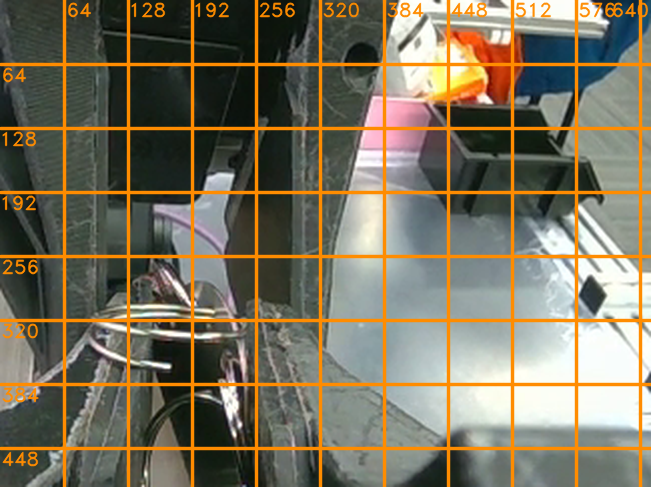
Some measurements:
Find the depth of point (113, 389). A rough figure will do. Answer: about 10 centimeters
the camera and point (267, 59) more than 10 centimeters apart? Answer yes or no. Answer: yes
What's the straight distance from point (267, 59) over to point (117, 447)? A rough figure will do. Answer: about 12 centimeters
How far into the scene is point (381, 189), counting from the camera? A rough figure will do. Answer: about 88 centimeters
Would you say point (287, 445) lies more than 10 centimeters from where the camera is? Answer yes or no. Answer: no
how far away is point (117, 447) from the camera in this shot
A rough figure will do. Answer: about 8 centimeters
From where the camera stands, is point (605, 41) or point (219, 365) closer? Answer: point (219, 365)
